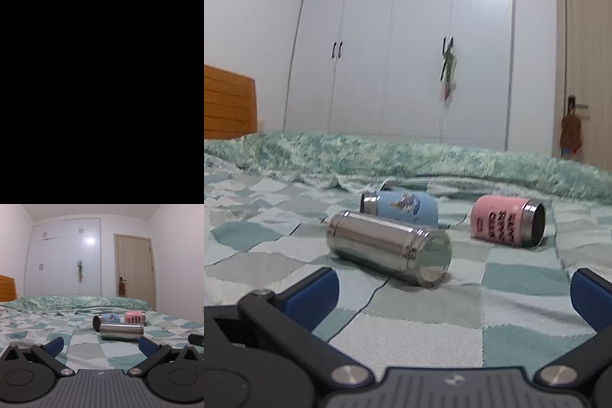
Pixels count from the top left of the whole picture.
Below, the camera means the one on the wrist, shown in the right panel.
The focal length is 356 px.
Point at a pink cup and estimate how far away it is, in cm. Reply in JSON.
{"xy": [506, 219], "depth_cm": 57.1}
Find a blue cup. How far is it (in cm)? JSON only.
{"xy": [403, 205], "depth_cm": 53.1}
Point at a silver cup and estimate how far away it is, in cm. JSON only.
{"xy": [388, 248], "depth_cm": 36.3}
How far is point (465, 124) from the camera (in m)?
2.34
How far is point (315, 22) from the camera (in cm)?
247.6
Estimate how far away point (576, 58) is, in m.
2.18
